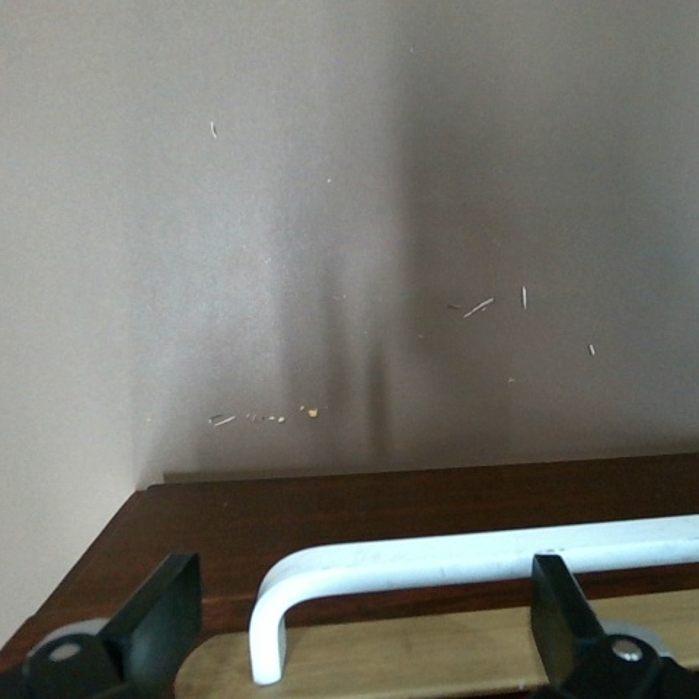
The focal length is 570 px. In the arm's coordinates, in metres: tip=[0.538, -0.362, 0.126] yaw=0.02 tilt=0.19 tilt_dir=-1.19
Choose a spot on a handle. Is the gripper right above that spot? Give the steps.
Handle: at (428, 561)
Spot straight below the gripper: (366, 569)
Gap right in the picture ≈ 0.017 m
Gap up in the picture ≈ 0.011 m
Picture right, in the arm's axes = (cos(yaw), sin(yaw)) = (cos(0.02), sin(0.02)) = (1.000, 0.020)
Picture up, in the arm's axes = (-sin(yaw), cos(yaw)) = (-0.020, 1.000)
Move = gap right × picture right + gap up × picture up = 0.017 × (1.000, 0.020) + 0.011 × (-0.020, 1.000) = (0.017, 0.011) m
Target = tip + move = (0.538, -0.362) + (0.017, 0.011) = (0.555, -0.351) m
Distance to move = √(0.017² + 0.011²) = 0.02025 m
Lined up (within 0.02 m)? 0.02025 ≥ 0.02, so no
